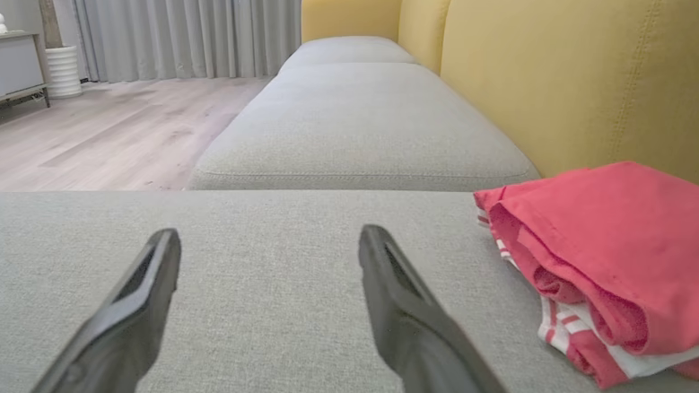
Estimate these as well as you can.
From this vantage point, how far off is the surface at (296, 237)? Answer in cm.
Approx. 37.3 cm
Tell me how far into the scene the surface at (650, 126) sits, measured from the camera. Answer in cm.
Approx. 59.7 cm
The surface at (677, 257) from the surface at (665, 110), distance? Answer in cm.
Approx. 38.1 cm
